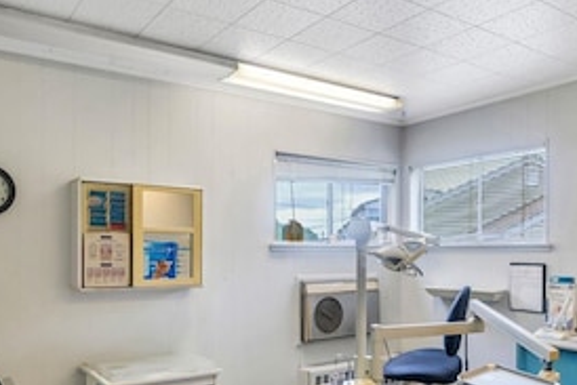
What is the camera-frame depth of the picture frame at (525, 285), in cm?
369.9
